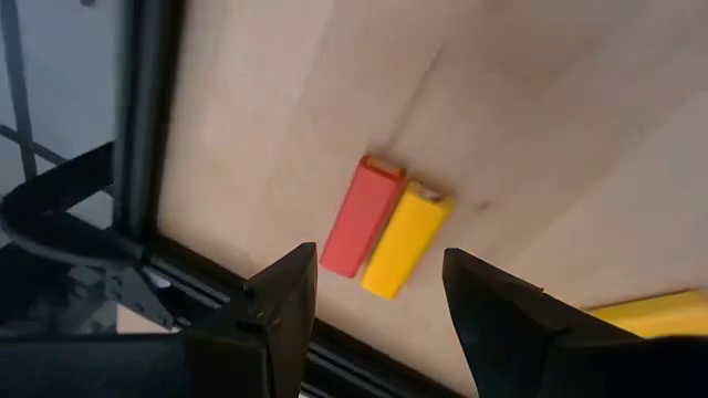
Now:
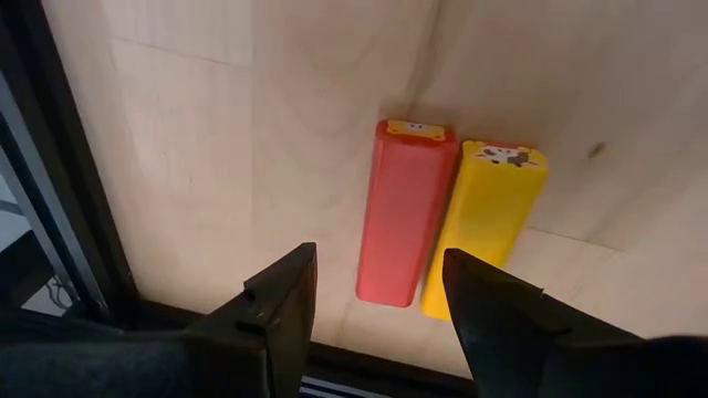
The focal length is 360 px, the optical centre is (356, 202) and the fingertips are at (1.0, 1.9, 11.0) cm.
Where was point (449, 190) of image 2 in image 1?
[393, 208]
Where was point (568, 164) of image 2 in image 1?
[468, 209]
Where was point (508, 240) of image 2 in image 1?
[421, 248]
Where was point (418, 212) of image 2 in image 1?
[372, 217]
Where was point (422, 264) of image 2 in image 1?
[367, 251]
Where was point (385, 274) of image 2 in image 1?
[342, 252]
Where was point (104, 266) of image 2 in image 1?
[149, 189]
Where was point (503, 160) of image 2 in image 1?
[428, 197]
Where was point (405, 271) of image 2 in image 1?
[355, 253]
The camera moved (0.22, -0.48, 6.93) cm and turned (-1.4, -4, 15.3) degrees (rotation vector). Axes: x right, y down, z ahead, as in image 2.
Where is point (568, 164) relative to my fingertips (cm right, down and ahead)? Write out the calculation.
Same point in image 1: (468, 209)
Lens distortion: small
Without the rotation = (468, 209) rotated by (1.4, 4, -15.3) degrees = (493, 166)
Shift in x = 493 − 568 = -75 px
Pixels from centre = 493 − 356 = 137 px
Depth = (focal length × move right − pixels from centre × move ahead) ÷ shift = (360 × 0.22 − 137 × 6.93) ÷ (-75) = (79.2 − 949.41) ÷ (-75) = -870.21 ÷ (-75) = 11.6 cm
Right of the camera = (x − centre x) × depth ÷ focal length = (568 − 356) × 11.6 ÷ 360 = 6.8 cm
Down from the camera = (y − centre y) × depth ÷ focal length = (164 − 202) × 11.6 ÷ 360 = -1.2 cm
From the fingertips = (right, down, depth) − fingertips = (6.8, -1.2, 11.6) − (1.0, 1.9, 11.0) = (5.8, -3.1, 0.6) cm
If I closed now, would that point be between the fingertips? no
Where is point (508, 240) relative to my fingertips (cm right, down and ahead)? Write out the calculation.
Same point in image 1: (421, 248)
Lens distortion: small
Without the rotation = (421, 248) rotated by (1.4, 4, -15.3) degrees = (456, 217)
Shift in x = 456 − 508 = -52 px
Pixels from centre = 456 − 356 = 100 px
Depth = (focal length × move right − pixels from centre × move ahead) ÷ shift = (360 × 0.22 − 100 × 6.93) ÷ (-52) = (79.2 − 693) ÷ (-52) = -613.8 ÷ (-52) = 11.8 cm
Right of the camera = (x − centre x) × depth ÷ focal length = (508 − 356) × 11.8 ÷ 360 = 5.0 cm
Down from the camera = (y − centre y) × depth ÷ focal length = (240 − 202) × 11.8 ÷ 360 = 1.2 cm
From the fingertips = (right, down, depth) − fingertips = (5.0, 1.2, 11.8) − (1.0, 1.9, 11.0) = (4.0, -0.7, 0.8) cm
If I closed now, would that point be between the fingertips? maybe
